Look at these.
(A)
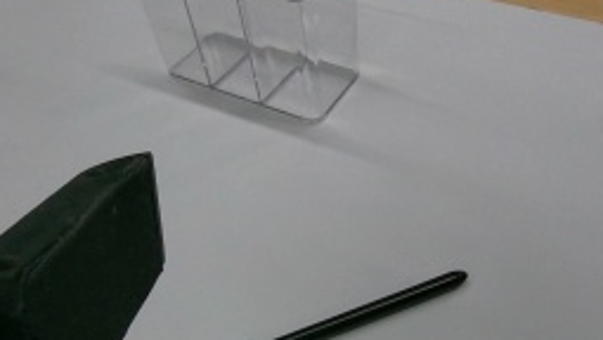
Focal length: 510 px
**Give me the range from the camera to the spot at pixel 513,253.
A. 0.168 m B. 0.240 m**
B. 0.240 m

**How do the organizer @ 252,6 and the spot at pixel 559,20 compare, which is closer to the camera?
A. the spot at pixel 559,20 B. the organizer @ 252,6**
B. the organizer @ 252,6

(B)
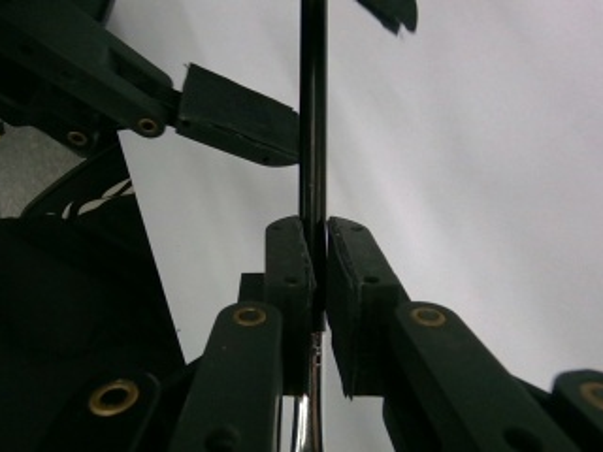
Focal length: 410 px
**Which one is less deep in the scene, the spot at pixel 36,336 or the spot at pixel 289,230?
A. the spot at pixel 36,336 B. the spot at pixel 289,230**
B. the spot at pixel 289,230

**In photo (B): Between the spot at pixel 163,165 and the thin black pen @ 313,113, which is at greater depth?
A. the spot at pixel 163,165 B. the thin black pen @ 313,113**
A. the spot at pixel 163,165

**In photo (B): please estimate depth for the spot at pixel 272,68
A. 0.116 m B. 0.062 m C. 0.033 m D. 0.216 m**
D. 0.216 m

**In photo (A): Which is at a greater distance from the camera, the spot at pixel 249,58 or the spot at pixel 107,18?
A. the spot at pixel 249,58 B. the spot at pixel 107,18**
B. the spot at pixel 107,18

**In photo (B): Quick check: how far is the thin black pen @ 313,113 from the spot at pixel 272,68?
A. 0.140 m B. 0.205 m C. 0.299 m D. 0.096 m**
A. 0.140 m

